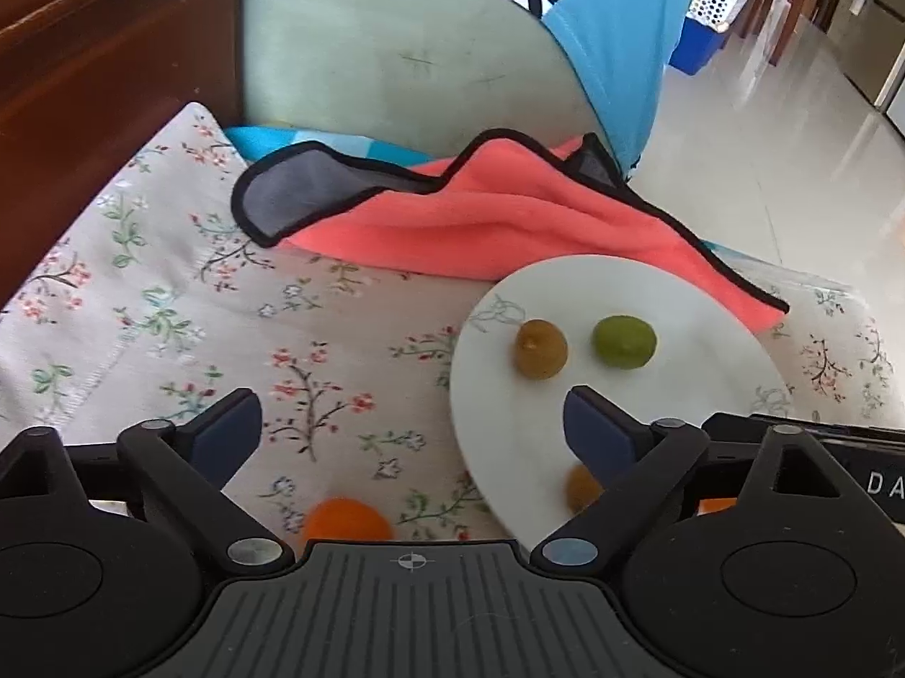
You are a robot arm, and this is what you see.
Q1. The floral cloth at (154, 309) would linger in the frame longest under a pan in which direction, left or right?
A1. left

Q2. To crop away whatever lies beyond the orange at (339, 520), on the side opposite the brown fruit at (539, 347), which edge of the image would you trim, right or left?
A2. left

Q3. If you covered the half of the photo that doesn't show the part of the white plate at (707, 367), which half would stay visible, right or left?
A3. right

Q4. To hold on to the floral cloth at (154, 309) for as long as possible while panning, which way should the camera go, left or right?
A4. left

